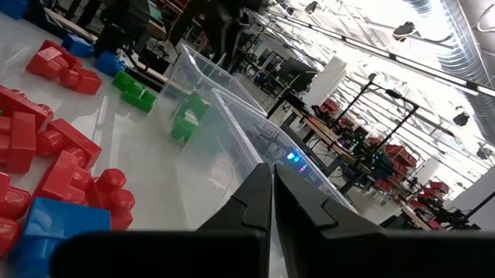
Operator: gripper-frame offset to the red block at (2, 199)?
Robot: left: 19.4 cm, down: 6.5 cm, forward: 7.7 cm
